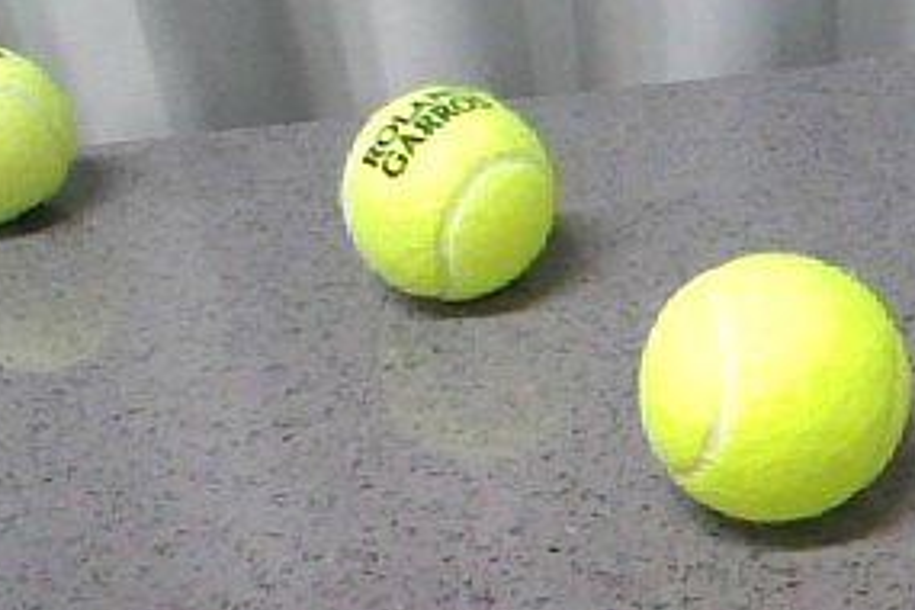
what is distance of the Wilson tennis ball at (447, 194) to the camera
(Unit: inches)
18.8 inches or so.

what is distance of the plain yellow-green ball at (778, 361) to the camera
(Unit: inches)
14.4 inches or so.

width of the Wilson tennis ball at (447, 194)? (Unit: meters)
Approximately 0.066 meters.

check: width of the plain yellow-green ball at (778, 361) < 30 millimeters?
no

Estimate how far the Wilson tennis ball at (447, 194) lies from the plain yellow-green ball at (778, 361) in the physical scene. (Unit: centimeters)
It's about 15.2 centimeters.

